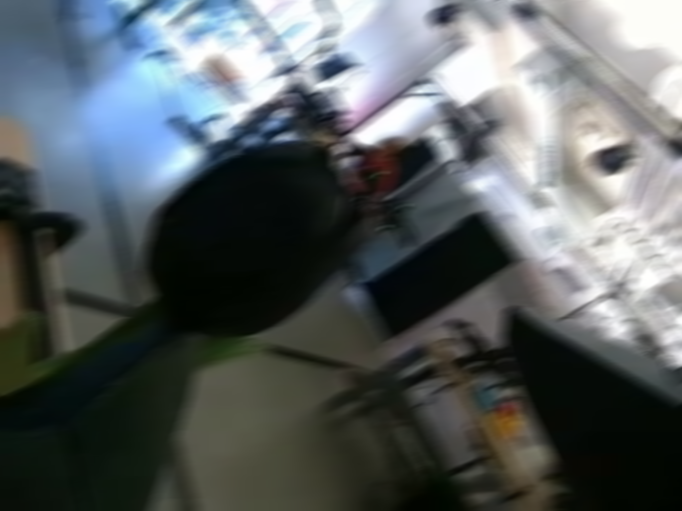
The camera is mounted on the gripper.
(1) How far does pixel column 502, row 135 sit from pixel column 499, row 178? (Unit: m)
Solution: 0.47
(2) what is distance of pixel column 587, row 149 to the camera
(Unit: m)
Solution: 4.46
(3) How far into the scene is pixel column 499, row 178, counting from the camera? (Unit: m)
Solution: 4.93
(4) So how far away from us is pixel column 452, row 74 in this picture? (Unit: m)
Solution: 4.91
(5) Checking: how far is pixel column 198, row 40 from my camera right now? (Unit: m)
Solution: 4.45
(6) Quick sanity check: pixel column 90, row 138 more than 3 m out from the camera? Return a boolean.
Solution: false
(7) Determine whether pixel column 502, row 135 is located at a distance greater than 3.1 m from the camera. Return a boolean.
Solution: true
